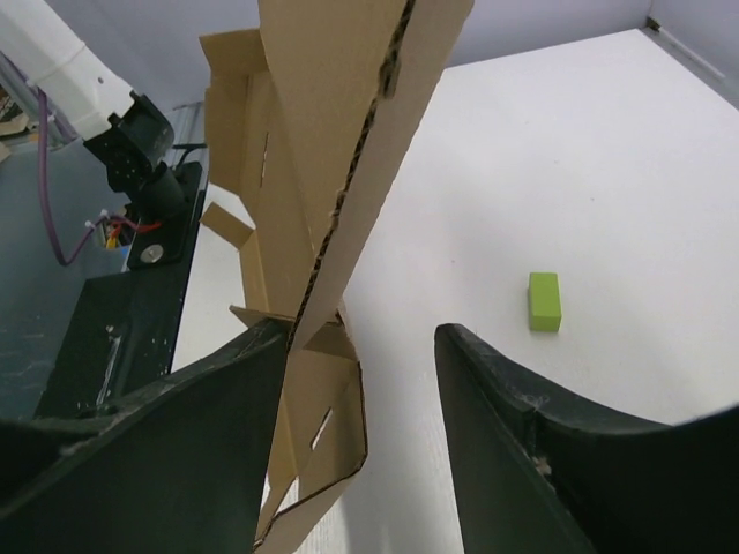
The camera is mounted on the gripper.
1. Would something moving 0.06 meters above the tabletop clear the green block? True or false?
True
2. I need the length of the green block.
0.055 meters or so.
